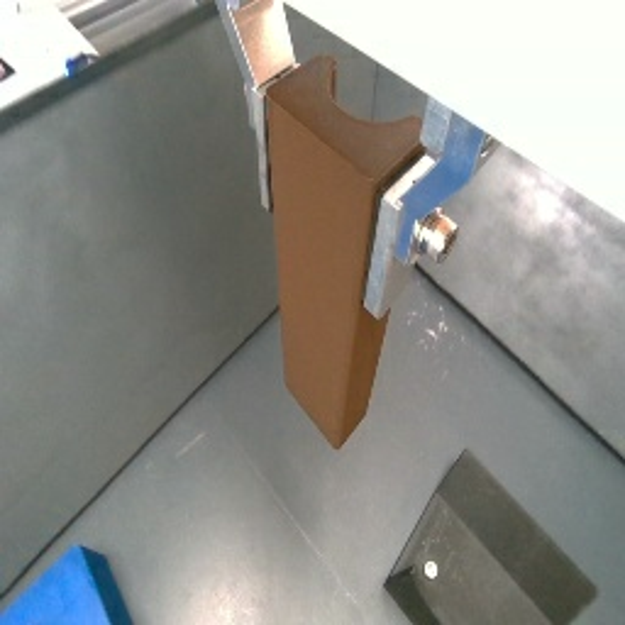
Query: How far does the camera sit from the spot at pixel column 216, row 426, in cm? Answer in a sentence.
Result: In camera coordinates, the spot at pixel column 216, row 426 has a depth of 36.0 centimetres.
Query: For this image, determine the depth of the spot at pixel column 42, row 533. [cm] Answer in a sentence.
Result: Relative to the camera, the spot at pixel column 42, row 533 sits at a depth of 30.0 centimetres.
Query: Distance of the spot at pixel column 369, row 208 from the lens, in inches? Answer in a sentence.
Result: From where the picture was taken, the spot at pixel column 369, row 208 is about 4.4 inches away.
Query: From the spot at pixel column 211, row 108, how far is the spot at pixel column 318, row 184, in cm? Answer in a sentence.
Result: As the crow flies, the spot at pixel column 211, row 108 to the spot at pixel column 318, row 184 is 26.4 centimetres.
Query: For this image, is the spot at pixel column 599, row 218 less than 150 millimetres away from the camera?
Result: no
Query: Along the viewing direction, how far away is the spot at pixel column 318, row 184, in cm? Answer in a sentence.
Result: The estimated depth of the spot at pixel column 318, row 184 from the camera is 12.6 centimetres.
